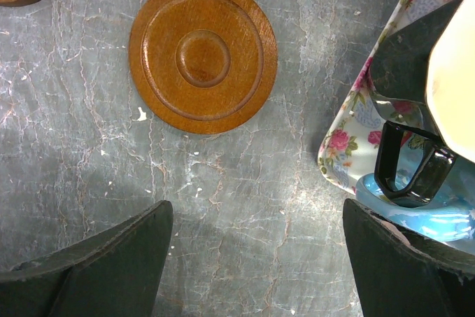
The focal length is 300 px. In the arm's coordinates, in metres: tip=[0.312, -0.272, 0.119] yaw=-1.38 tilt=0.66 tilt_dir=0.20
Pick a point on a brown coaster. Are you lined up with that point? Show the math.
Brown coaster: pixel (204, 49)
Going straight down, the gripper lands at: (258, 162)
Gap right in the picture ≈ -0.039 m
Gap up in the picture ≈ 0.088 m
Picture right, in the arm's axes = (cos(yaw), sin(yaw)) = (cos(-1.38), sin(-1.38)) = (0.190, -0.982)
Picture up, in the arm's axes = (-sin(yaw), cos(yaw)) = (0.982, 0.190)
Move = gap right * picture right + gap up * picture up = -0.039 * (0.190, -0.982) + 0.088 * (0.982, 0.190) = (0.079, 0.055) m
New position = tip + move = (0.312, -0.272) + (0.079, 0.055) = (0.391, -0.217) m
Distance to move = sqrt(0.079^2 + 0.055^2) = 0.096 m
Lined up (within 0.02 m)? 0.096 >= 0.02, so no
